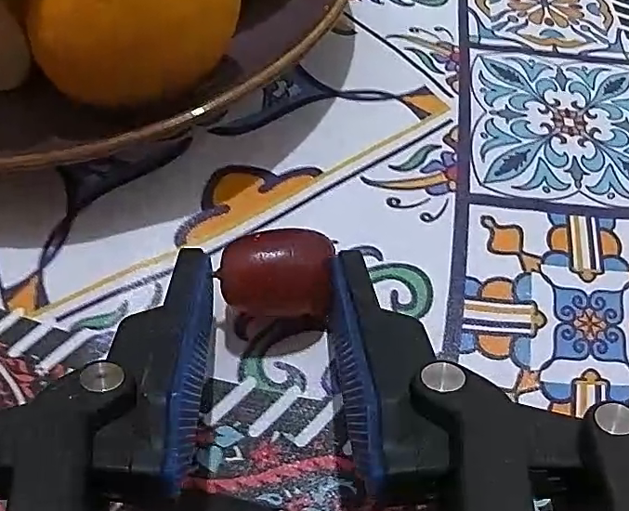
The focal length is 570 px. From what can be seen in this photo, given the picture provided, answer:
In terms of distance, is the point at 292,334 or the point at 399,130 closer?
the point at 292,334

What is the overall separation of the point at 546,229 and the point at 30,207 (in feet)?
0.467

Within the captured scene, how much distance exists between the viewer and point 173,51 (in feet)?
0.421

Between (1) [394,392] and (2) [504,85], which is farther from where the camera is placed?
(2) [504,85]

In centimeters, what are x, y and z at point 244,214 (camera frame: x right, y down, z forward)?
(-1.8, -1.1, 15.1)

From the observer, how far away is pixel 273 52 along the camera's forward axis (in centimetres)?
15.0

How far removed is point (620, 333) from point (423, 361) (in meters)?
0.068

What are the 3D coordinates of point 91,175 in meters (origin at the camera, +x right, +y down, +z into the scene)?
(-0.064, -0.022, 0.157)

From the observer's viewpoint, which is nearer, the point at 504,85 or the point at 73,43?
the point at 73,43

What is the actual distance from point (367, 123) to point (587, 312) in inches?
3.30

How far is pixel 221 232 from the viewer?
0.148 meters

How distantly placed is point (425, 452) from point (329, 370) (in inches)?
2.15

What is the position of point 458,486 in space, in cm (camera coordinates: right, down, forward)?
(1.7, 2.8, 6.3)

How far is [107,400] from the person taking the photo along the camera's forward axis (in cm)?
7.6

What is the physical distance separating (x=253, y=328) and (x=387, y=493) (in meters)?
0.068

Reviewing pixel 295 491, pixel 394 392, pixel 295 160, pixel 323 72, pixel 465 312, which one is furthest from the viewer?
pixel 323 72

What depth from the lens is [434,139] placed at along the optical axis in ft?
0.535

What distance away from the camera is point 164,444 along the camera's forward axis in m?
0.074

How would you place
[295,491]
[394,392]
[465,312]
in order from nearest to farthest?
[394,392] → [295,491] → [465,312]

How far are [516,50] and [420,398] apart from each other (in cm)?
15.0

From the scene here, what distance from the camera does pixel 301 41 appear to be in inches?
5.84

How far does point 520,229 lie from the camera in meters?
0.144

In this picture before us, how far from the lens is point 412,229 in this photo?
0.146 metres
